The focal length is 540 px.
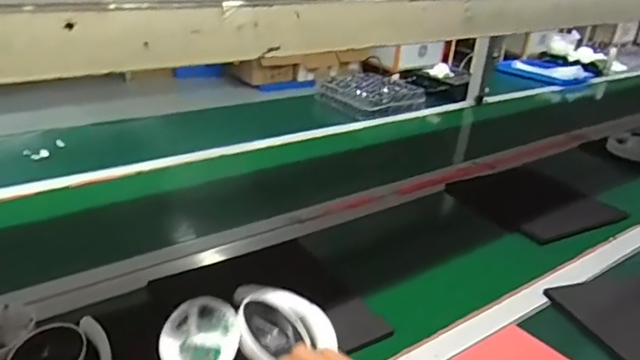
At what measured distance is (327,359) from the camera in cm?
50.1

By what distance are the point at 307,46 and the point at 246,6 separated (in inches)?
2.40

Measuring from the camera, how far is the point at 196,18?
1.149 ft

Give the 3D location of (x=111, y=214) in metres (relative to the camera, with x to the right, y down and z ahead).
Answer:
(-0.545, 0.091, 1.370)

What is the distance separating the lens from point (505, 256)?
102.8 cm

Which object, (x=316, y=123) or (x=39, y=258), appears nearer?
(x=39, y=258)

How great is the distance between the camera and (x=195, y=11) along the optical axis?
0.349m

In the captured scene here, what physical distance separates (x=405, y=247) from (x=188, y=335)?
0.622 meters

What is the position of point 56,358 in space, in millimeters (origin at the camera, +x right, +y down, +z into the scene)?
(-301, 204, 592)

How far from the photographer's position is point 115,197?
1.209 metres

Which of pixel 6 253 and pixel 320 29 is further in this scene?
pixel 6 253

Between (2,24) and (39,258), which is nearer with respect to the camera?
(2,24)

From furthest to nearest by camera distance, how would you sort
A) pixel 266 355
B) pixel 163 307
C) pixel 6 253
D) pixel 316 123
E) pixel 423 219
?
1. pixel 316 123
2. pixel 6 253
3. pixel 423 219
4. pixel 163 307
5. pixel 266 355

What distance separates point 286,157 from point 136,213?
427mm

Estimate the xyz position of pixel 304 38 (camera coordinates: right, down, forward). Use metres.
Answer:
(-0.013, -0.107, 0.409)

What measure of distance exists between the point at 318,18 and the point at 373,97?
1.196 metres

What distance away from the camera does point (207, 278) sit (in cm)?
81.7

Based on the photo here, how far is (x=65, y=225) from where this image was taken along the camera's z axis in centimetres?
130.2

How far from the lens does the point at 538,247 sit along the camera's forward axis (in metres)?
0.996

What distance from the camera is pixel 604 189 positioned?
1.320 metres

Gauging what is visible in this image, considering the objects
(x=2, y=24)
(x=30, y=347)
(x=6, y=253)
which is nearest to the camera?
(x=2, y=24)

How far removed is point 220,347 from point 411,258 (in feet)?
1.994

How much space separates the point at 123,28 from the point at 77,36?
28 millimetres
